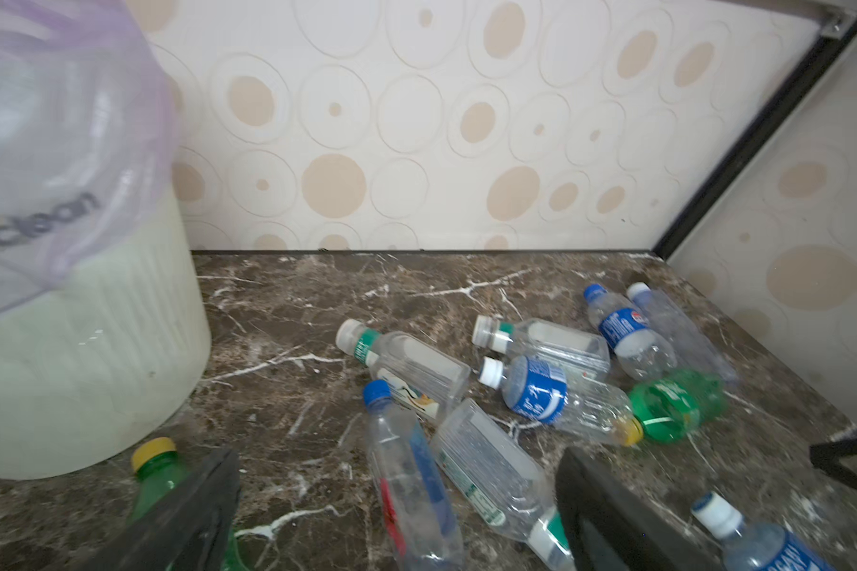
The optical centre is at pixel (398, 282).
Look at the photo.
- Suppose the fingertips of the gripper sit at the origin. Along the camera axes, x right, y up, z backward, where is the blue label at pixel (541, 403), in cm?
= [16.0, -6.9, -25.7]
